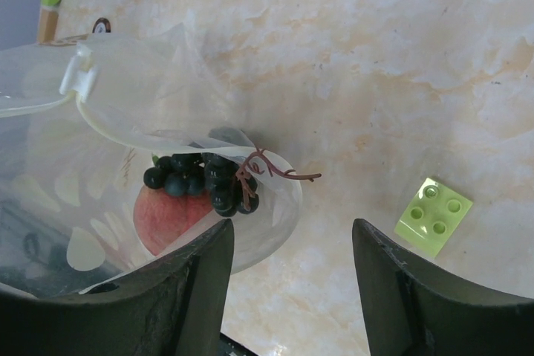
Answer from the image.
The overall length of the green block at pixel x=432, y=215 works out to 4.4cm.
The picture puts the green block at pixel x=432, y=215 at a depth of 20.4cm.
